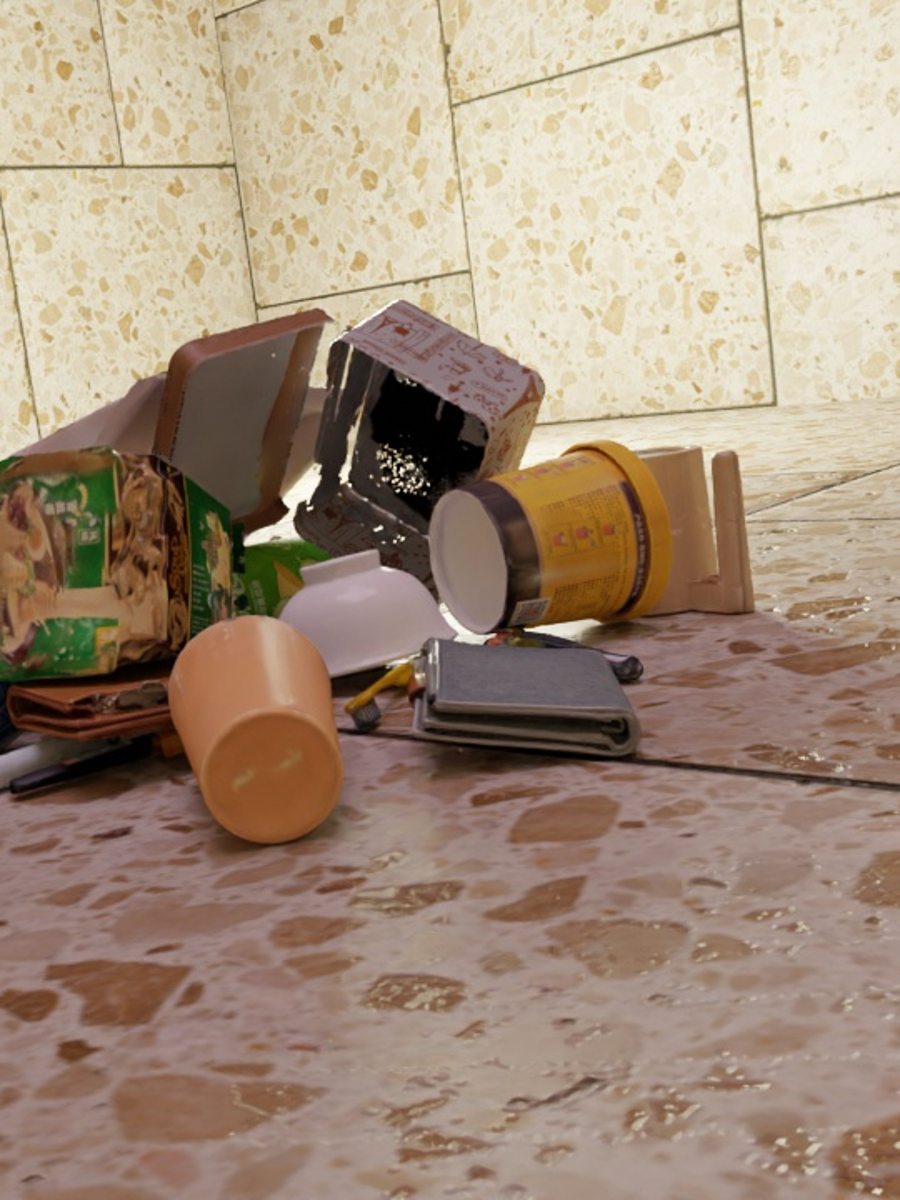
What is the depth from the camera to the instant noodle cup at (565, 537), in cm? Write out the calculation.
Opposite edges: (427, 537), (672, 537)
Physical size across the line of sight ≈ 15.4 cm
Size in the image = 672 - 427 = 245 px
Focal length ≈ 1530 px
Depth = focal length * physical size / size in the image = 1530 * 15.4 / 245 = 96.2 cm
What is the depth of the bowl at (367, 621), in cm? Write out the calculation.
Opposite edges: (279, 614), (455, 635)
Physical size across the line of sight ≈ 10.8 cm
Size in the image = sqrt((455 - 279)^2 + (635 - 614)^2) = 177 px
Depth = focal length * physical size / size in the image = 1530 * 10.8 / 177 = 93.4 cm
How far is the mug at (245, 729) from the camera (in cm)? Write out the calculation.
Opposite edges: (255, 616), (255, 844)
Physical size across the line of sight ≈ 10.1 cm
Size in the image = 844 - 616 = 228 px
Depth = focal length * physical size / size in the image = 1530 * 10.1 / 228 = 67.8 cm
